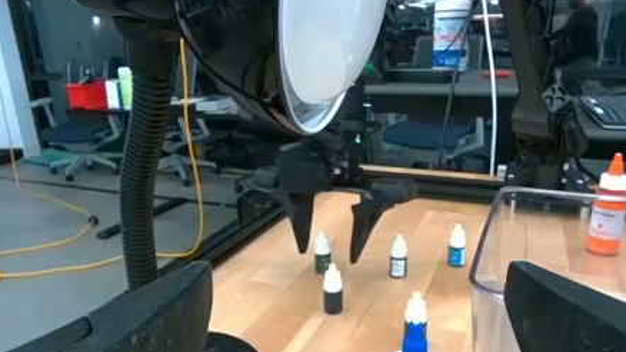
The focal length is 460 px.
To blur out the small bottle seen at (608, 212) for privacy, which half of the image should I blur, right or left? right
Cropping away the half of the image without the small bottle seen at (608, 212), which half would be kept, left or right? right
